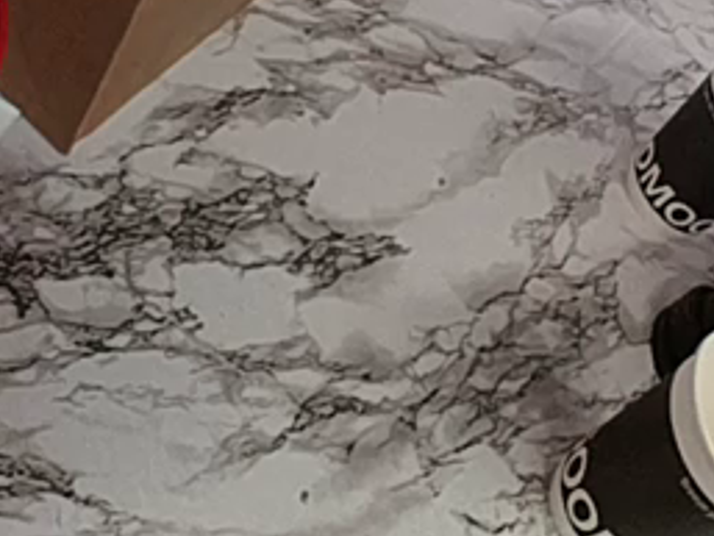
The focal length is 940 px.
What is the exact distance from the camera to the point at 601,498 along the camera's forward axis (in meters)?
0.388

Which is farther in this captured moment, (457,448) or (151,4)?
(457,448)

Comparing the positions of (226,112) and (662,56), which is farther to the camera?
(662,56)

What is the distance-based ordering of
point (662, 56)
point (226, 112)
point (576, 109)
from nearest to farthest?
point (226, 112), point (576, 109), point (662, 56)

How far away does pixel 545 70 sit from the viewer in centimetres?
60.4

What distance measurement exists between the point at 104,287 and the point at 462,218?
20.3 cm

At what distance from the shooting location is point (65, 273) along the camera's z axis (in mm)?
363

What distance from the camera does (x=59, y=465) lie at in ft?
1.064

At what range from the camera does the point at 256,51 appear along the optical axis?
0.479m

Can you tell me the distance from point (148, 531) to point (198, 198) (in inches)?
6.01

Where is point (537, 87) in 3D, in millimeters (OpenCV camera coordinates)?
(117, -115, 590)

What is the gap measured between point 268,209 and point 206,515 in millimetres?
149

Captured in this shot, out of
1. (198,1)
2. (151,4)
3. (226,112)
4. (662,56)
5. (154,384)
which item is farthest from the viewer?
(662,56)

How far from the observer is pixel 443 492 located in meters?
0.400

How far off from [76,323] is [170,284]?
0.153 feet

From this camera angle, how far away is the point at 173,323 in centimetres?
37.6

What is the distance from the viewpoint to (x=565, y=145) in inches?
22.50

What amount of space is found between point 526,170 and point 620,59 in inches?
7.30

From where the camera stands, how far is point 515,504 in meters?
0.415

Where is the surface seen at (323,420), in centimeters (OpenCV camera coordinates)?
(-1.4, 6.4, 38.9)

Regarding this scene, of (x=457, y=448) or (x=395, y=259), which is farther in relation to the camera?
(x=395, y=259)

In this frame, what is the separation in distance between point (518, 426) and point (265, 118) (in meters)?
0.193

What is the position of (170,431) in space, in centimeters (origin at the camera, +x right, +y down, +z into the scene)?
(-7.1, 6.3, 35.3)
